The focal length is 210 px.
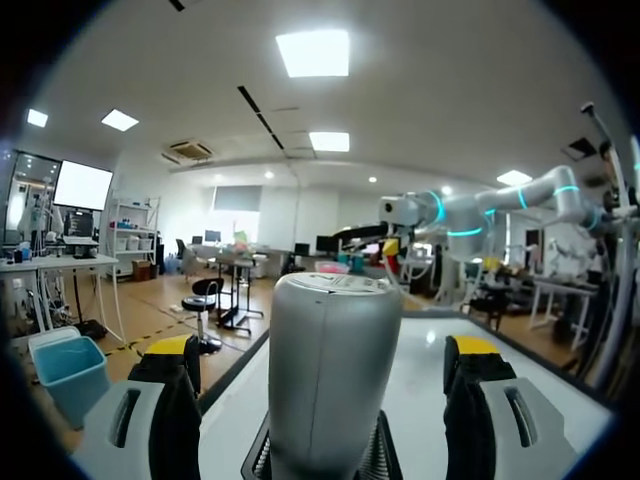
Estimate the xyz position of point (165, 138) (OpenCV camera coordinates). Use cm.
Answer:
(-274.3, -187.8, 250.0)

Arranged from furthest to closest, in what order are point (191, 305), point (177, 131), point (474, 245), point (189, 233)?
point (189, 233) > point (177, 131) > point (191, 305) > point (474, 245)

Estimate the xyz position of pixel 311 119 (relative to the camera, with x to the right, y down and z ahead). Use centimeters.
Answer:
(-18.6, -174.6, 250.7)

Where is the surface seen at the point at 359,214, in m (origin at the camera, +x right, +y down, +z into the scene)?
(0.774, -0.747, 4.702)

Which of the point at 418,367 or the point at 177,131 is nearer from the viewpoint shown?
the point at 418,367

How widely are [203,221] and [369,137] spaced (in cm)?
450.5

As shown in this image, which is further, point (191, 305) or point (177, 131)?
point (177, 131)

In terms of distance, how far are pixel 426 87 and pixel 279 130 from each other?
2.155m

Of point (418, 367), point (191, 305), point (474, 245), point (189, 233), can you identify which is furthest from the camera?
point (189, 233)

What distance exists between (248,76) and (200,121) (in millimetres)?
1248

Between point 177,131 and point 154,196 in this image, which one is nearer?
point 177,131

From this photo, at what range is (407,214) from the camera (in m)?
0.459

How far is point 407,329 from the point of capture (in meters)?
0.522

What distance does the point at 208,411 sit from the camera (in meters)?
0.167

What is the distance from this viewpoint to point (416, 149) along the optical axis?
9.756ft

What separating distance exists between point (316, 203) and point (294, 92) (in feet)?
9.562

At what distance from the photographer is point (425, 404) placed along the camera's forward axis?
0.213 meters

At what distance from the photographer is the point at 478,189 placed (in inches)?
144.54

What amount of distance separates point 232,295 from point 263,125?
2.354m

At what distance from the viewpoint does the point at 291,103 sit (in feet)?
6.968

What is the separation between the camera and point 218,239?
4.631 metres

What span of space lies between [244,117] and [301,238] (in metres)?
2.897

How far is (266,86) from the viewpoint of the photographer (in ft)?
5.794
